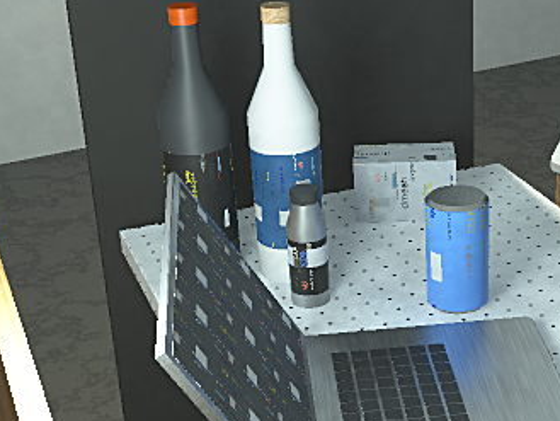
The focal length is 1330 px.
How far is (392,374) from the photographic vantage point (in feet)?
4.080

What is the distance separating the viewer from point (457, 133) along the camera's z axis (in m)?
1.850

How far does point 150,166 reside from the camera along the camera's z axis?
1731 millimetres

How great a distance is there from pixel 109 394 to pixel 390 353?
5.475 ft

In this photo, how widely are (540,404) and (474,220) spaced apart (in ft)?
0.754

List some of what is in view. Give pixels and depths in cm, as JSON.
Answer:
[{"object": "bottle", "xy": [307, 247], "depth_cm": 138.2}, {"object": "box", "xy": [399, 179], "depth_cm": 158.4}, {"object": "can", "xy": [457, 249], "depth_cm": 134.1}]

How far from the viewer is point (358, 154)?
5.278ft

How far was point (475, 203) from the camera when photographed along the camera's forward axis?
1.330 meters

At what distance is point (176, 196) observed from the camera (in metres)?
1.207

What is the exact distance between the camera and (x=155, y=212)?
1.755 meters

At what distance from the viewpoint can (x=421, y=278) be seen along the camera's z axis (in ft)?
4.780

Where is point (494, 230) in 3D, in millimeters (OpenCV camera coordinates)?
(254, 24, 1562)

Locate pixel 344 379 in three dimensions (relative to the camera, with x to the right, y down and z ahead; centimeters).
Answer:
(6.1, 15.8, 124.1)

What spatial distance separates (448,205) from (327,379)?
0.223 metres
